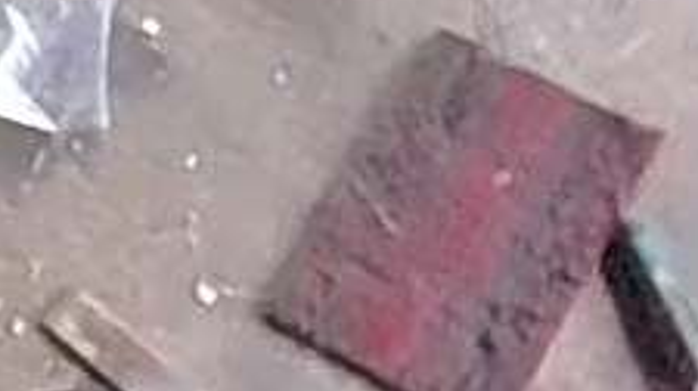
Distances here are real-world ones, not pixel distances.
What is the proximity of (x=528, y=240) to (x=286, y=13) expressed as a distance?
0.21 meters

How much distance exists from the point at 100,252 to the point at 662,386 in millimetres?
320

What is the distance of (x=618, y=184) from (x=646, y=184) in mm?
17

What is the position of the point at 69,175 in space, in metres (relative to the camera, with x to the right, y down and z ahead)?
(-0.162, -0.012, 1.027)

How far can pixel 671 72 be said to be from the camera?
3.458ft

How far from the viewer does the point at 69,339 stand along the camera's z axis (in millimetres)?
981

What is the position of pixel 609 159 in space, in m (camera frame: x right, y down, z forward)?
(0.150, -0.021, 1.027)

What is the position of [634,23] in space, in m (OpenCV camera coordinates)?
(0.172, -0.104, 1.069)

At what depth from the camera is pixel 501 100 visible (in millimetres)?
1043

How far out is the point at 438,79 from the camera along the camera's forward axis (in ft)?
3.44

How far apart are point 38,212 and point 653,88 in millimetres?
365

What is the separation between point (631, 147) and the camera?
1029mm

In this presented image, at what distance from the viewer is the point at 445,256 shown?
3.278 ft

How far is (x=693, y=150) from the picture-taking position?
3.379 feet

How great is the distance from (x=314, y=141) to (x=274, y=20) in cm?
8.5

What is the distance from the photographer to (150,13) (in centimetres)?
107.0

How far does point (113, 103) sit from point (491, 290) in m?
0.25

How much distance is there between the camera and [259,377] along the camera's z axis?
966 mm
